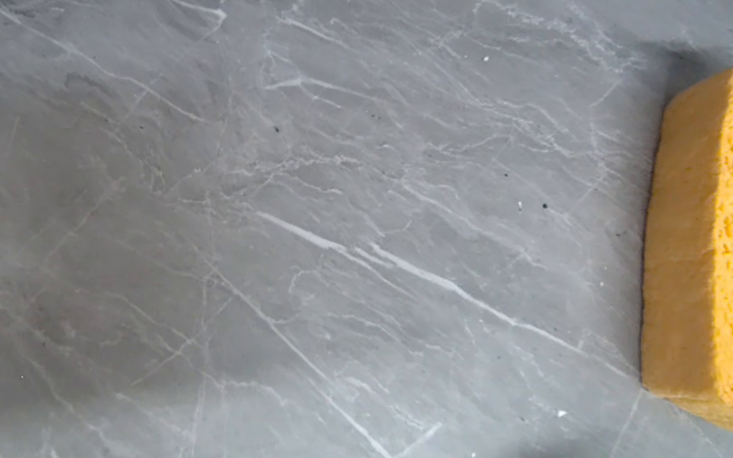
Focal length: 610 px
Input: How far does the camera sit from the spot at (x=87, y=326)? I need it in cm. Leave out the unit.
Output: 17.8
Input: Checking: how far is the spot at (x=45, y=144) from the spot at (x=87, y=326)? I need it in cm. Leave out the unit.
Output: 5.6
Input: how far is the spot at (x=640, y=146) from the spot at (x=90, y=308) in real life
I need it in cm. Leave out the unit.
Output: 21.2
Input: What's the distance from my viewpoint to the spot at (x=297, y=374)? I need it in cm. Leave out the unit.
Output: 19.9
